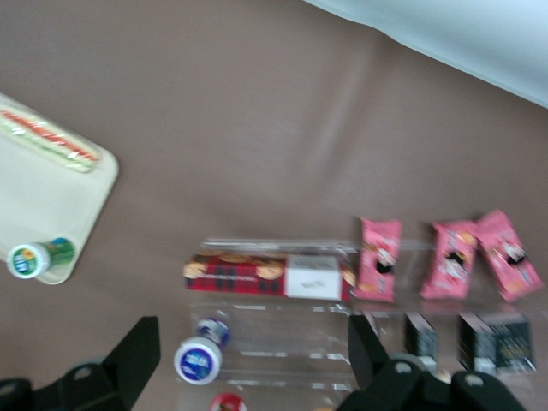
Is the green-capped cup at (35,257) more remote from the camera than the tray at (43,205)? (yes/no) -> No.
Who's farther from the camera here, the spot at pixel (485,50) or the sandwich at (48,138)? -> The sandwich at (48,138).
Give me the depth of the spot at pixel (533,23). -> Approximately 44 cm.
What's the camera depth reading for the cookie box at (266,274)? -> Approximately 46 cm.
